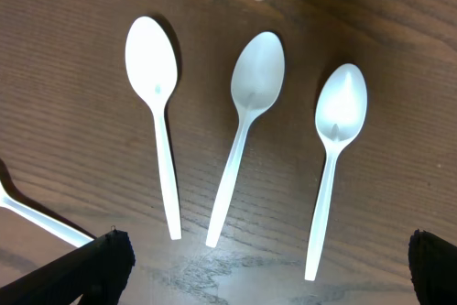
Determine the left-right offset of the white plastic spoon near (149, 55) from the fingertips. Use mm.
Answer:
87 mm left
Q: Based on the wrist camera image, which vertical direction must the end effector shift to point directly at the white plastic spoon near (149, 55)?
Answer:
up
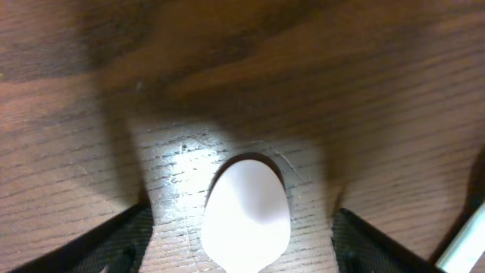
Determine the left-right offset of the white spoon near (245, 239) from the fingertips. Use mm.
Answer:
2 mm right
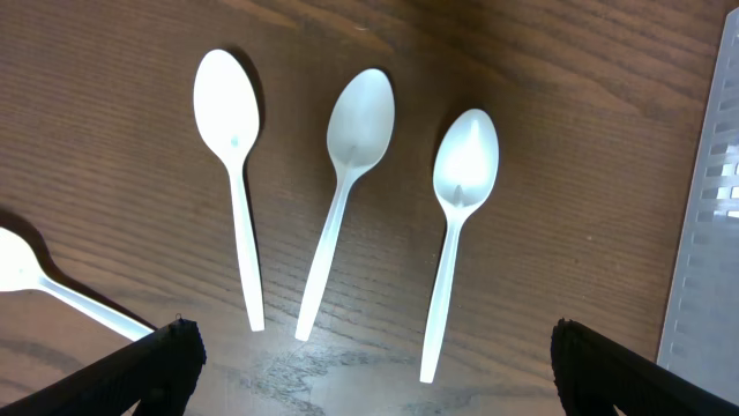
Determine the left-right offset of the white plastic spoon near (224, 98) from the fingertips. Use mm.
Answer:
87 mm left
